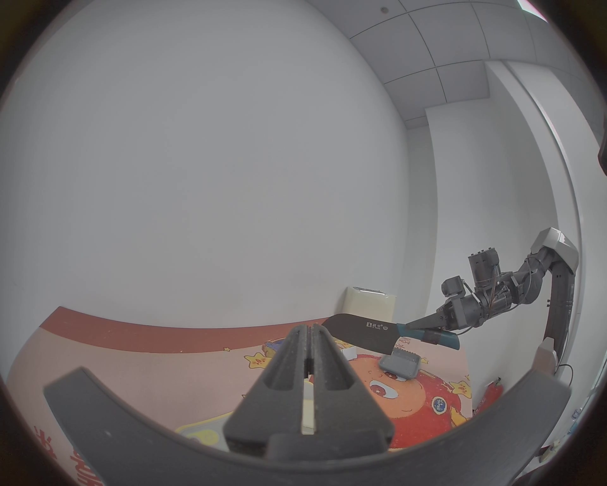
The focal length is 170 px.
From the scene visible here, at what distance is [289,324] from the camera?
0.565 m
